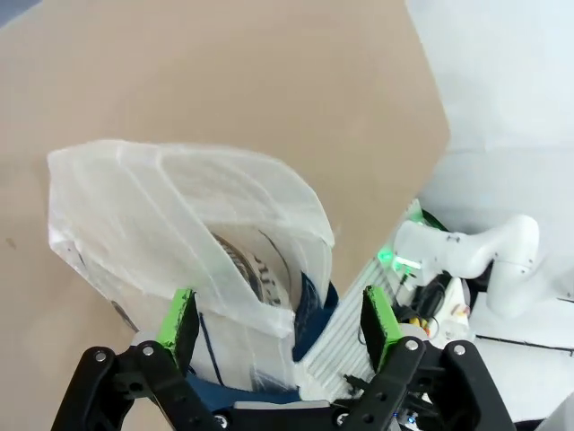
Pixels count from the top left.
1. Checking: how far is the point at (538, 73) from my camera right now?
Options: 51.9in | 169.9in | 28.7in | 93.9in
28.7in
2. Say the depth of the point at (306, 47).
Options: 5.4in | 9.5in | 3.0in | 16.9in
16.9in
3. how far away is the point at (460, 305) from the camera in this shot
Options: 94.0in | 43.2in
43.2in
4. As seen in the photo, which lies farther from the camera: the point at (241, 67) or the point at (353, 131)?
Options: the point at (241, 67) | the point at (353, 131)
the point at (353, 131)
